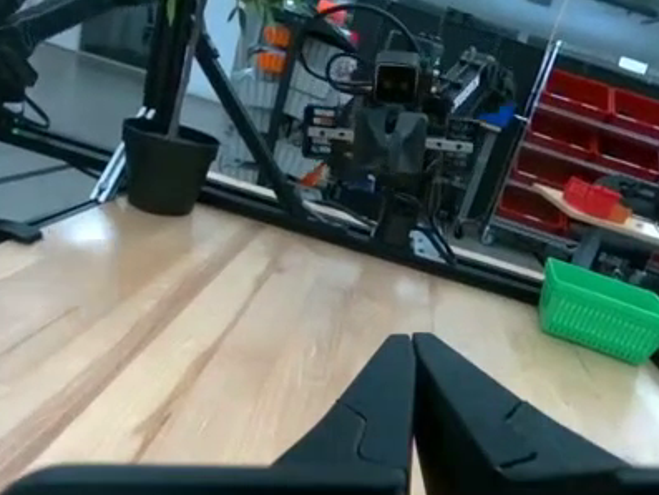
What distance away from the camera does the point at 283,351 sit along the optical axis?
0.453 meters

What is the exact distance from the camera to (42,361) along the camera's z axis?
35.9cm

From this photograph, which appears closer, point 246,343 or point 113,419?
point 113,419

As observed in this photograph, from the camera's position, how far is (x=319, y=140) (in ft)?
1.897

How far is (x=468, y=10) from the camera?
4065mm

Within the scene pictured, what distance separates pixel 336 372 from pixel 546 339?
32.0 cm

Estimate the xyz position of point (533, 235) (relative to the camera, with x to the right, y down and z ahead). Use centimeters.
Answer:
(145.6, -8.8, 377.3)

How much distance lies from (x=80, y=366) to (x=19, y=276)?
13.6 centimetres

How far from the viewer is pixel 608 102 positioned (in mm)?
3567

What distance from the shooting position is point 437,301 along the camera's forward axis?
2.147 ft

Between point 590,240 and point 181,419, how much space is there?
2686 mm

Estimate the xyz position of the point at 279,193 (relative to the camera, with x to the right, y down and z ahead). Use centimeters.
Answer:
(-6.7, -7.3, 74.5)

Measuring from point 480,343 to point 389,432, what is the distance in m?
0.538

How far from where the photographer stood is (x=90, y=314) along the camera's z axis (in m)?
0.428

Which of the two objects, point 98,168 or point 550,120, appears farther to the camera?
point 550,120

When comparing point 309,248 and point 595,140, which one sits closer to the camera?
point 309,248

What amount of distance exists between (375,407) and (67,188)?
2.279 ft

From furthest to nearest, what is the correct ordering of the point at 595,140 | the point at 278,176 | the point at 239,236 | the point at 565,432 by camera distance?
the point at 595,140
the point at 278,176
the point at 239,236
the point at 565,432

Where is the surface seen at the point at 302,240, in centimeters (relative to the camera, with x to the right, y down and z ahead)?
(-3.5, -1.0, 73.2)

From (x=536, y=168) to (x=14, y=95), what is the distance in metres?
3.575

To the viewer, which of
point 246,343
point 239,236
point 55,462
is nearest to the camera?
point 55,462

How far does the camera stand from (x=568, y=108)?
3.638 m

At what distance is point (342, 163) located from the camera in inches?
23.22
